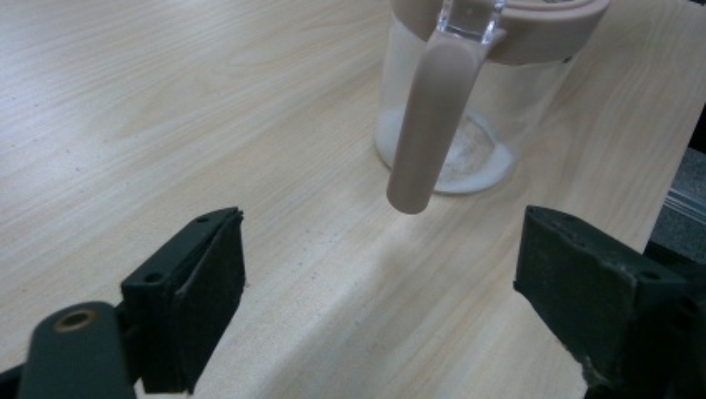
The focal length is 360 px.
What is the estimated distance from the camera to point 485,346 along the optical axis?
0.136m

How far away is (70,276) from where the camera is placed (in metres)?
0.142

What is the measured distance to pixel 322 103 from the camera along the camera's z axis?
224mm

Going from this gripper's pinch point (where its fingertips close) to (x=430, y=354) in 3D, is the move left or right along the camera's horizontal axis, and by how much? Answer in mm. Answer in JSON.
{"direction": "right", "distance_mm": 19}

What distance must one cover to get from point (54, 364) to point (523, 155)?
21.5 centimetres

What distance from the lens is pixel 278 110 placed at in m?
0.217

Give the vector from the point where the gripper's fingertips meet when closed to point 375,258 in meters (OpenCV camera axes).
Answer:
(0.000, 0.019, 0.045)

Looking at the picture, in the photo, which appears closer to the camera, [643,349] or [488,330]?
[643,349]

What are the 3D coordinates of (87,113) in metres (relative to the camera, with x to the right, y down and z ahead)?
(-0.150, -0.048, 0.203)

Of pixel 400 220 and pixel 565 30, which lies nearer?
pixel 565 30

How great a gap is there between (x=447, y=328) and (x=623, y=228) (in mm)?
110

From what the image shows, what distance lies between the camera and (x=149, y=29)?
0.268 m

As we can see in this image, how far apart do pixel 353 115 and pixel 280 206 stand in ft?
0.264

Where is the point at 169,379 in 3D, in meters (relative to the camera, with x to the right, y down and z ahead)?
(-0.033, 0.033, 0.065)

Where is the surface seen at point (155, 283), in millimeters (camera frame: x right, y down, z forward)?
(-33, 14, 60)

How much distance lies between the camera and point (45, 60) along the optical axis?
232 millimetres

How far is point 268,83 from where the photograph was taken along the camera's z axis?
9.20 inches

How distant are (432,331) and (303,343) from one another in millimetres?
49

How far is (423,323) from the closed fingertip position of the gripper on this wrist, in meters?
0.053

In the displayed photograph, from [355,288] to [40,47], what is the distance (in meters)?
0.271

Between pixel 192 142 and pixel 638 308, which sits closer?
pixel 638 308

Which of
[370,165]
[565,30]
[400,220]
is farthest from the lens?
[370,165]

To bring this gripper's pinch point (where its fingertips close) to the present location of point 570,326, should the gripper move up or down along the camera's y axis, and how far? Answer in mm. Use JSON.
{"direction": "down", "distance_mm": 22}

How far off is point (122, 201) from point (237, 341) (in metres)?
0.089

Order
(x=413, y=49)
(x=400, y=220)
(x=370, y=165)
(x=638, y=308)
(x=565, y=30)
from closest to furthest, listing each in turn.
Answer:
(x=638, y=308) < (x=565, y=30) < (x=413, y=49) < (x=400, y=220) < (x=370, y=165)

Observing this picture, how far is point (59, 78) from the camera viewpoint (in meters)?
0.221

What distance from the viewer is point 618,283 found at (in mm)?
65
